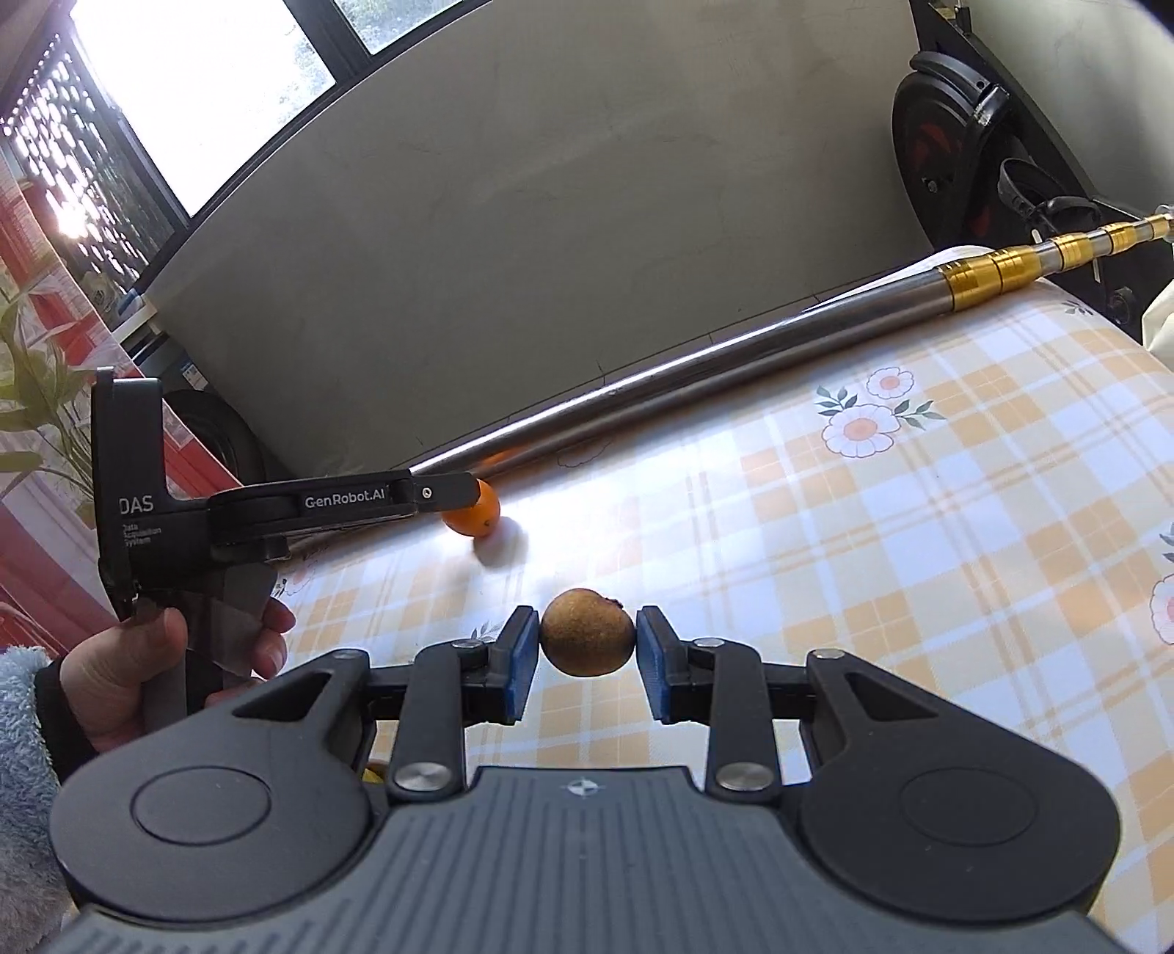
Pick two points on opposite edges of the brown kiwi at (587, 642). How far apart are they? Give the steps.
Actual size ≈ 2.2 cm
Edges: (587, 588), (587, 677)
Apparent size = 677 - 588 = 89 px
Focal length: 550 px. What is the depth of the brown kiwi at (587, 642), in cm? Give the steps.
Distance from the camera = focal length * actual size / apparent size = 550 * 2.2 / 89 = 13.6 cm
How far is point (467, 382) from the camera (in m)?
1.462
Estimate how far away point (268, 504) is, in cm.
19.2
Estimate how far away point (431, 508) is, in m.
0.250
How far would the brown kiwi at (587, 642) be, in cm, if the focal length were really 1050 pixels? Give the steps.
Distance from the camera = focal length * actual size / apparent size = 1050 * 2.2 / 89 = 26.0 cm
